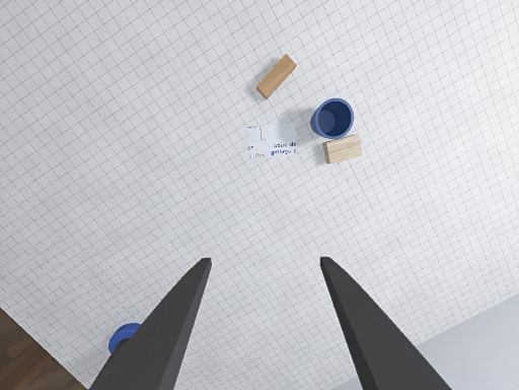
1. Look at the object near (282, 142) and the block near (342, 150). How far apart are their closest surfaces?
~4.8 cm
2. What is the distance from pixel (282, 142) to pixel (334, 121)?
~9.7 cm
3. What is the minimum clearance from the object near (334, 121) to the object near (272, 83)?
~7.1 cm
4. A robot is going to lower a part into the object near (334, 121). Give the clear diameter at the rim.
~5.2 cm
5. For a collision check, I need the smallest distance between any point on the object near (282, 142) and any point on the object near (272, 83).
~4.2 cm
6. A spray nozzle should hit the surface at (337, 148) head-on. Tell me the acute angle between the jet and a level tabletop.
~90 degrees
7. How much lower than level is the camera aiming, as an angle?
~77 degrees
